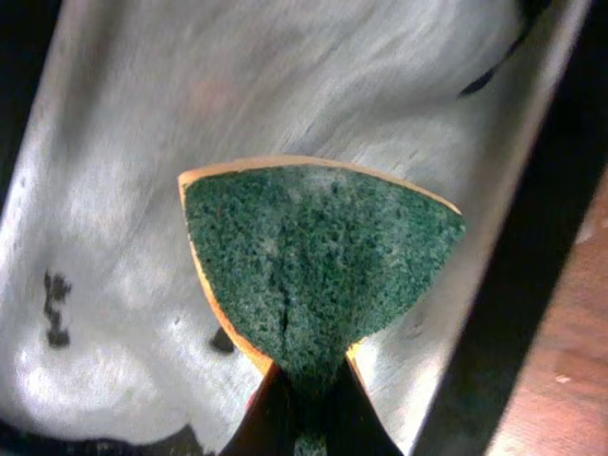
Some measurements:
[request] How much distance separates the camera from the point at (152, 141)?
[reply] About 15.3cm
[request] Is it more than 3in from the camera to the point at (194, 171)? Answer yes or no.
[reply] Yes
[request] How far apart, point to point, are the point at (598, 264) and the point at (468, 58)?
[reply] About 10.1cm
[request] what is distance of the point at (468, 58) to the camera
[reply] About 15.1cm
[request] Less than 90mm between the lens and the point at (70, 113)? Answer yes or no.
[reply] No
